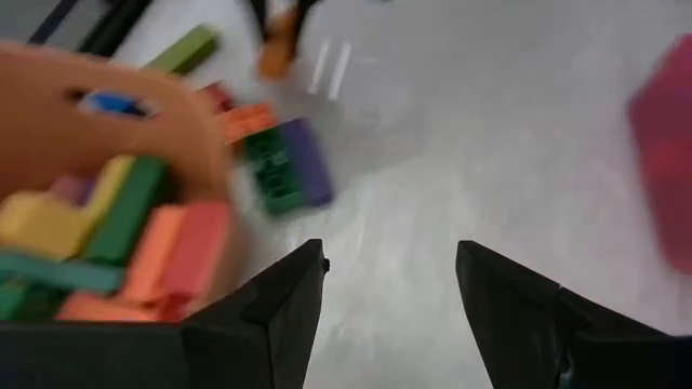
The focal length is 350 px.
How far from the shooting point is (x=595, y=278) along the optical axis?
0.856 ft

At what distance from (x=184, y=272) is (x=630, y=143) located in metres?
0.381

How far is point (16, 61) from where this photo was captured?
0.603ft

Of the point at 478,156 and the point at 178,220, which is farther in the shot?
the point at 478,156

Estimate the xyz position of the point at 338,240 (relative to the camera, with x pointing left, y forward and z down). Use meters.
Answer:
(0.008, 0.269, 0.032)

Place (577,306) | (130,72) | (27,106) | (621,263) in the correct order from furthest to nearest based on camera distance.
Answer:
(621,263), (27,106), (130,72), (577,306)

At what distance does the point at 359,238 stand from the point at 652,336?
22.2 centimetres

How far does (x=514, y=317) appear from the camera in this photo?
72 mm

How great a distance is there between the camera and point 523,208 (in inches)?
11.18

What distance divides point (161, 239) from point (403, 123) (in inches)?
8.46

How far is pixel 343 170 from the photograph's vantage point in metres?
0.295

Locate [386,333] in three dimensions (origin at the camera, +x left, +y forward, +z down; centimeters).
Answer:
(-2.6, 24.2, 9.4)

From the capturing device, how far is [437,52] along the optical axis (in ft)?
1.159

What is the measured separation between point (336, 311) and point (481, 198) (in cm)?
14.8

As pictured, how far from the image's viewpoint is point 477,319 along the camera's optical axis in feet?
0.296

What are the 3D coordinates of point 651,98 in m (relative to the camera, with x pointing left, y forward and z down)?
(-0.258, 0.295, -0.085)

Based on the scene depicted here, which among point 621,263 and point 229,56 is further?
point 229,56

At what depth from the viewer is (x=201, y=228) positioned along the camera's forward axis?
22.2 centimetres

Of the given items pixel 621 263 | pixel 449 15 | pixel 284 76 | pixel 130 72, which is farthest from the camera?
pixel 449 15

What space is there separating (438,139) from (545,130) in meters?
0.100

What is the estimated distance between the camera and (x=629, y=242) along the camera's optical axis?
0.273m

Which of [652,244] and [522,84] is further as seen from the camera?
[522,84]

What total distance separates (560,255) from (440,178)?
0.109 meters
